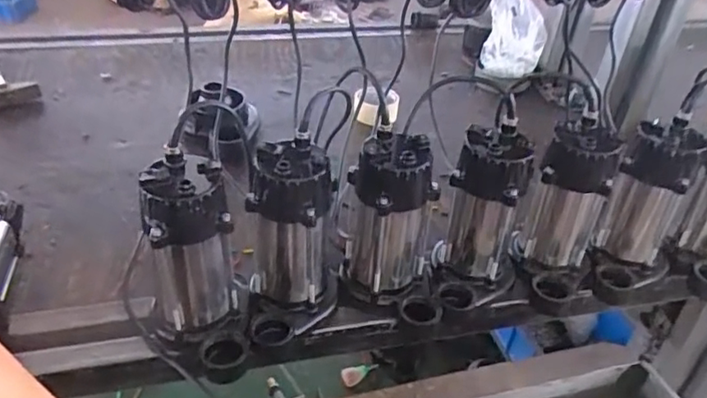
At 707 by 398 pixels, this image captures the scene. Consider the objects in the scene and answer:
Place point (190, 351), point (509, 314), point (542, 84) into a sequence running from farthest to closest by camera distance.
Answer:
point (542, 84), point (509, 314), point (190, 351)

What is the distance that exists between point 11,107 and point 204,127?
0.436 meters

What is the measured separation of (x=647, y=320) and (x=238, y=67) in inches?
38.67

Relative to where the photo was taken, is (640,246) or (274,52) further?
(274,52)

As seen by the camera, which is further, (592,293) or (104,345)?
(592,293)

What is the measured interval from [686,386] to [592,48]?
0.744m

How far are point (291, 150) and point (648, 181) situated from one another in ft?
1.554

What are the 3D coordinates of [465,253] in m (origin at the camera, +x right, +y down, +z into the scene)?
(0.158, 0.077, 0.827)

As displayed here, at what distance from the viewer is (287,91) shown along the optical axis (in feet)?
4.260

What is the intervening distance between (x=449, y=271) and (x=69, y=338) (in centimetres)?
49.7

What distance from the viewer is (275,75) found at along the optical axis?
1.372m

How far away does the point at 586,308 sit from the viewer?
86.3 centimetres

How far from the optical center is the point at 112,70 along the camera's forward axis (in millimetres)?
1225

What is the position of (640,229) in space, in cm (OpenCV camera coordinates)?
(40.8, 4.3, 83.3)

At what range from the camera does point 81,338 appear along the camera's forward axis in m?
0.723

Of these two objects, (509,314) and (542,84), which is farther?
(542,84)

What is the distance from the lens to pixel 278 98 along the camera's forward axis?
1301 mm

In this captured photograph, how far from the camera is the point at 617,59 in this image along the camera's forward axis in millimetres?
1133

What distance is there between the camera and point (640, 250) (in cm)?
84.7

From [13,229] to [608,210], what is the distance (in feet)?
2.700

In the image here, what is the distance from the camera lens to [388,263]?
2.511 feet

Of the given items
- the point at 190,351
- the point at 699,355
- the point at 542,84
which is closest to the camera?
the point at 190,351

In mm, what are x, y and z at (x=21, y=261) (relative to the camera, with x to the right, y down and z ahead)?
(-462, 87, 815)
